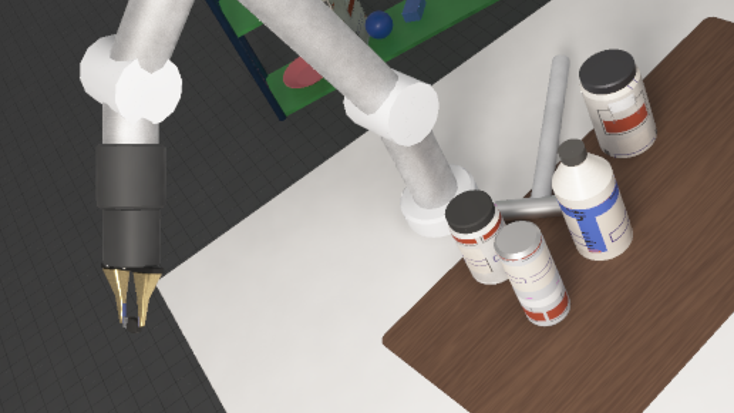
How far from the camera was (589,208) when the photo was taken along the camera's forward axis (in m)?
1.191

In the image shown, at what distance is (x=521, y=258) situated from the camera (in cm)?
113.4

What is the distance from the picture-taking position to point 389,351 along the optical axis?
4.235 ft

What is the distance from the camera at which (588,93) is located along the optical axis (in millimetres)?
1287

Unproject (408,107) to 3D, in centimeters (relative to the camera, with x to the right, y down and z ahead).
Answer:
(4.9, -11.6, 124.3)

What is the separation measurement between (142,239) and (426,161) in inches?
14.71

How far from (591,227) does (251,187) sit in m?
1.519

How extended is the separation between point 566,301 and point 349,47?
377 millimetres

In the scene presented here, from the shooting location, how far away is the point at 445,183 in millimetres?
1351

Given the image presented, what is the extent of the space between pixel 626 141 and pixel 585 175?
0.558ft

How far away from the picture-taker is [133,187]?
3.672 feet

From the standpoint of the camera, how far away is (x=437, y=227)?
53.68 inches

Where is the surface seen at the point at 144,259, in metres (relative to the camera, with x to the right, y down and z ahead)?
(-0.237, 0.057, 1.129)

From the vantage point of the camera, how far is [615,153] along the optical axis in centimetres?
134.0

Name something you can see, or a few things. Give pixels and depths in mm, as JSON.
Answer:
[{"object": "can", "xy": [532, 272], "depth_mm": 1152}, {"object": "jar", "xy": [618, 103], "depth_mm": 1274}, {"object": "bottle", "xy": [591, 202], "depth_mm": 1185}]
